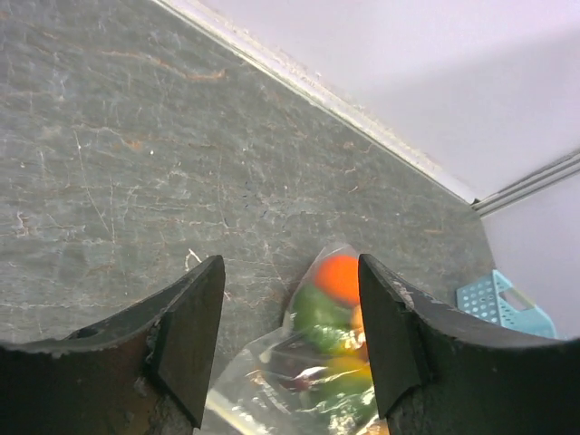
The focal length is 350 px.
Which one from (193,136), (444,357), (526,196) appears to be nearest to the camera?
(444,357)

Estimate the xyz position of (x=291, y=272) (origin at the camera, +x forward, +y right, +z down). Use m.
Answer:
(0.449, -0.005, 0.070)

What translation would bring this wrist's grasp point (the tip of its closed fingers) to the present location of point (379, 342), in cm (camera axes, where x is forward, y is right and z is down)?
(-3.1, 3.0, 2.3)

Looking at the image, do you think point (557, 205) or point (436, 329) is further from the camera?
point (557, 205)

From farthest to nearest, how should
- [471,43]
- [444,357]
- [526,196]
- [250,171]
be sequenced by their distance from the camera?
[526,196]
[471,43]
[250,171]
[444,357]

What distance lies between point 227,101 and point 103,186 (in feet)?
0.78

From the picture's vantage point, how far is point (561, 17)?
57.4 centimetres

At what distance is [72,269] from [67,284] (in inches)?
0.51

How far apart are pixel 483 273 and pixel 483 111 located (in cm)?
35.7

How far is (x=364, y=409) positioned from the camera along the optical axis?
1.133 feet

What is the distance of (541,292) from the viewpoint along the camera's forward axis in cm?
79.9

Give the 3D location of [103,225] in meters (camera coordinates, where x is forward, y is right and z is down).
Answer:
(0.333, -0.182, 0.008)

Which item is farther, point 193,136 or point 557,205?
point 557,205

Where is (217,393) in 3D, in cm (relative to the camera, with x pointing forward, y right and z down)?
(32.8, -7.3, 16.5)

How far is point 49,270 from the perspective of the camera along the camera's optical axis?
0.949 ft

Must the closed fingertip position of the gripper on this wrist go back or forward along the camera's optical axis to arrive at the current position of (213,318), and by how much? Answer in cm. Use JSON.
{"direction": "back", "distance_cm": 1.8}

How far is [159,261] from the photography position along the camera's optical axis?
1.147 feet

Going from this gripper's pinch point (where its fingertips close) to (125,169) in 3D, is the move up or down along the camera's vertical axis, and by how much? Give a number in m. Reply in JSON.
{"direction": "up", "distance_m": 0.070}

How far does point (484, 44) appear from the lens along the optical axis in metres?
0.61

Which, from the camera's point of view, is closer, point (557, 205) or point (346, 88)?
point (346, 88)

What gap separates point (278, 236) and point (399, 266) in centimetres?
25.0

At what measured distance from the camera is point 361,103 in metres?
0.72

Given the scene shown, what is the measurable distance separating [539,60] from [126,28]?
0.69 metres

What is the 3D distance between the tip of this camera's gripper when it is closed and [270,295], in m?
0.28

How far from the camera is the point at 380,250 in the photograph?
1.933 ft

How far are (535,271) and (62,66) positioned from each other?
97.5 centimetres

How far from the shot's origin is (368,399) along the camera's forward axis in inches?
13.69
